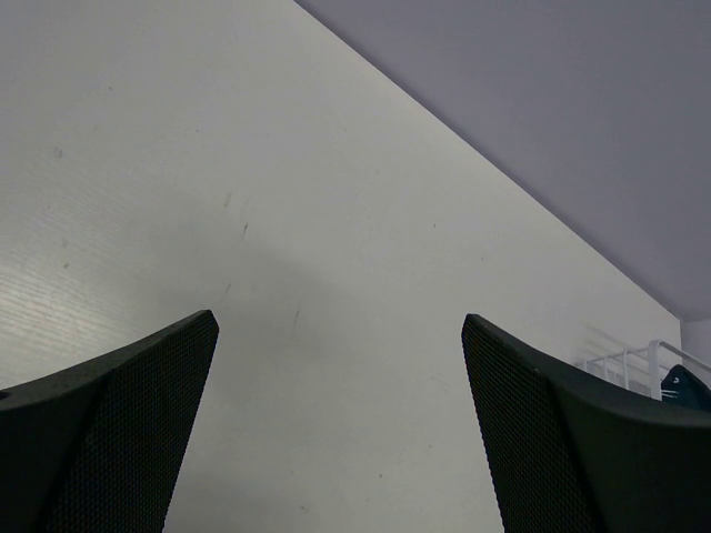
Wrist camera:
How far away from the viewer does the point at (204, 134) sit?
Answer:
14.6 inches
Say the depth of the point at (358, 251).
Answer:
16.9 inches
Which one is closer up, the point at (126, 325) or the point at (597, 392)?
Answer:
the point at (597, 392)
